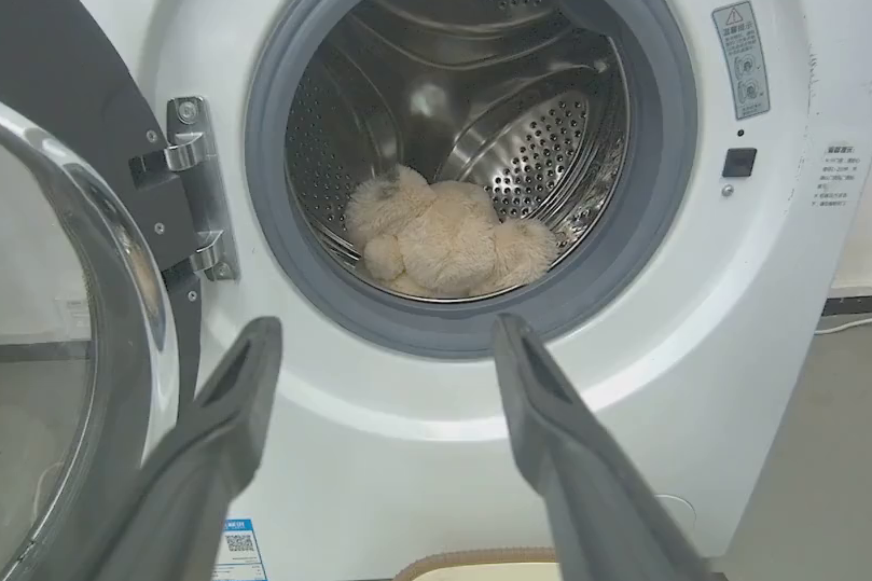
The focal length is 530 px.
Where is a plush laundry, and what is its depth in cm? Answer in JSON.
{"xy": [442, 239], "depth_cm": 52.2}
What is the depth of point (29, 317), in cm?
26.4
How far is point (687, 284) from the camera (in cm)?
44.7
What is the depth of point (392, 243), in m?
0.543
